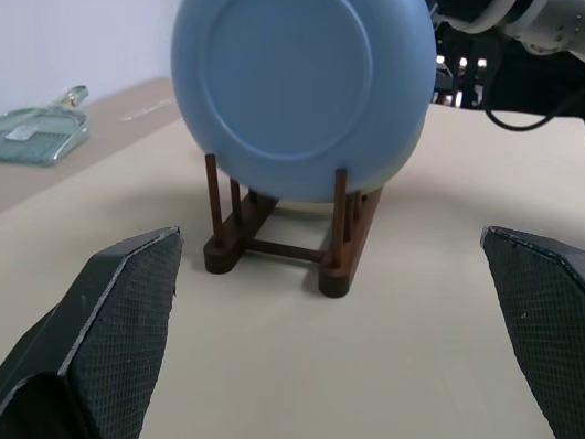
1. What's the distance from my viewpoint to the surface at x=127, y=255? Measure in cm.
Roughly 7.7 cm.
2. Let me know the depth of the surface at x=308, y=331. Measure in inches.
Roughly 11.4 in.
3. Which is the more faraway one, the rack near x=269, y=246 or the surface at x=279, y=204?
The surface at x=279, y=204.
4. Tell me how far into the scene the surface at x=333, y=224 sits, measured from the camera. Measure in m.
Roughly 0.310 m.
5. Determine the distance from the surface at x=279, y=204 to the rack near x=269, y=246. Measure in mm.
Roughly 84 mm.
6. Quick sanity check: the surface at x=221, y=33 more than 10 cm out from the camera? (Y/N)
Y.
